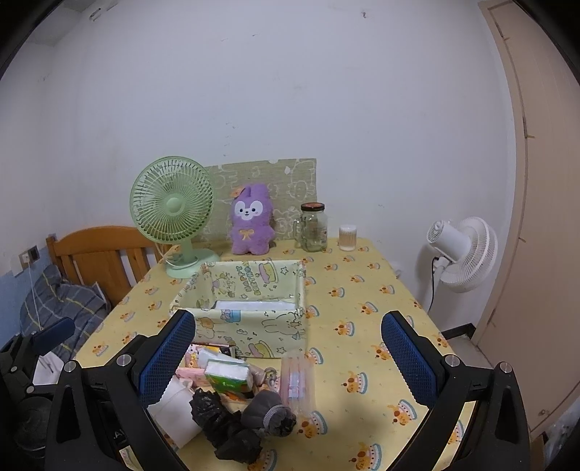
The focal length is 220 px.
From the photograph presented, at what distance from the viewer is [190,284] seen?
1.155 feet

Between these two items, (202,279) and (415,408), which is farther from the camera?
(202,279)

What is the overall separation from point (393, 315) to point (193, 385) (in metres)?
0.291

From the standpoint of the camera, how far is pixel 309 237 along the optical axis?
2.216ft

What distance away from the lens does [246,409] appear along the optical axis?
21.1cm

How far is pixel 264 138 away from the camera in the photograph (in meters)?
0.663

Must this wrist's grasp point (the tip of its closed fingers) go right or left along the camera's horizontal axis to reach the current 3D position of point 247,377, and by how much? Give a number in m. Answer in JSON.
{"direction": "left", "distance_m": 0.047}

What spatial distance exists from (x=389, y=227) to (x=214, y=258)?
0.623m

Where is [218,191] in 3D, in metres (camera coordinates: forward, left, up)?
(0.725, 0.242, 0.196)

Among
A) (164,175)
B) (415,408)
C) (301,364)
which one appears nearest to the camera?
(415,408)

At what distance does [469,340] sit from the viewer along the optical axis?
1.009m

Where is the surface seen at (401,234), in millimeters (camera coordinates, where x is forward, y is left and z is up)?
(791, -440, 53)

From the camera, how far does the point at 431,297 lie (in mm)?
768

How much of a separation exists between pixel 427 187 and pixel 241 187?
69.4 centimetres

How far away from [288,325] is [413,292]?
0.847 meters

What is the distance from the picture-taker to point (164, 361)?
71 millimetres

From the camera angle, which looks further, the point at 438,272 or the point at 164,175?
the point at 438,272

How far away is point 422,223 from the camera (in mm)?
775

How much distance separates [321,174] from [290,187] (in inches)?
4.36

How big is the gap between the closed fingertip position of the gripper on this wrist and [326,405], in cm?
20.1

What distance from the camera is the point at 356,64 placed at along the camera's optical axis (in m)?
0.552

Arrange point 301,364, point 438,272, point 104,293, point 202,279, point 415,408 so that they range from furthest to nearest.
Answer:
point 104,293, point 438,272, point 202,279, point 301,364, point 415,408

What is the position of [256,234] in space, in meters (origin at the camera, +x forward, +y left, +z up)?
(0.666, 0.097, 0.040)

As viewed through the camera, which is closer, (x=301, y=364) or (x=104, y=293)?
(x=301, y=364)

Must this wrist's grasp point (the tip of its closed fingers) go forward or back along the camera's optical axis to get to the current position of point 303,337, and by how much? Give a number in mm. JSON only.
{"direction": "forward", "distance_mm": 163}

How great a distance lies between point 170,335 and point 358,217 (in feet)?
2.503

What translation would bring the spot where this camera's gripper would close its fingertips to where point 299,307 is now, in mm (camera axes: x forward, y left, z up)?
(151, -13, -39)
